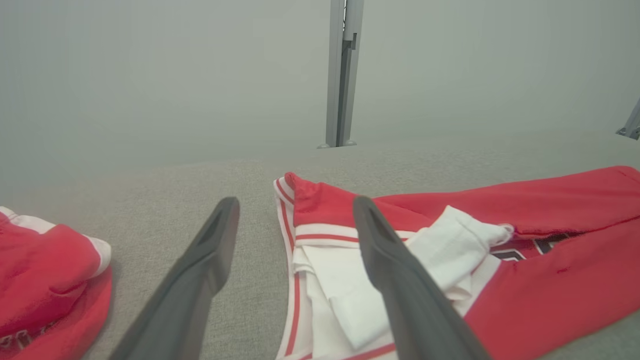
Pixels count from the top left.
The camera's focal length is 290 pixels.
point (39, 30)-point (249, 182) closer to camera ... Point (249, 182).
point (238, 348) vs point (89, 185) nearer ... Point (238, 348).
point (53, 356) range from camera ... 6 in.
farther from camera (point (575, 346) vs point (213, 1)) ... Point (213, 1).
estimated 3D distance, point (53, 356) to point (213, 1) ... 24 in.
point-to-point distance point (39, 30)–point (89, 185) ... 16 in.
